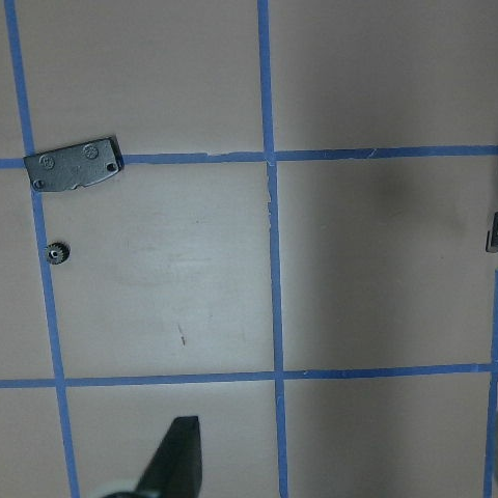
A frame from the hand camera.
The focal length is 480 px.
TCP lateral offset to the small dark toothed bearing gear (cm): left: 27
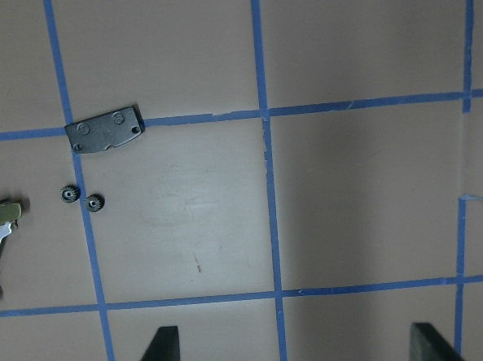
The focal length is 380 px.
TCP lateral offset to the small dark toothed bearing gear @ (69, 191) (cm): left: 26
